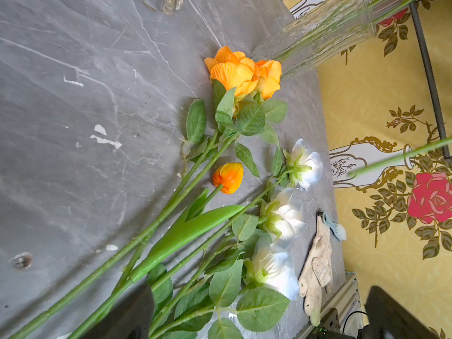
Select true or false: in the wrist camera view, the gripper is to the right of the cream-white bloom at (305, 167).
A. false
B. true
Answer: A. false
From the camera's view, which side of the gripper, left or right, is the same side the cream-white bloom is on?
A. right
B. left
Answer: A. right
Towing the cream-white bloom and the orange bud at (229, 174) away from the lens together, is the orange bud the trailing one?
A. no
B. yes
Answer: B. yes
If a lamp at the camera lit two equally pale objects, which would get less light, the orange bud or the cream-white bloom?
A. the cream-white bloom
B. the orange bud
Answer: A. the cream-white bloom
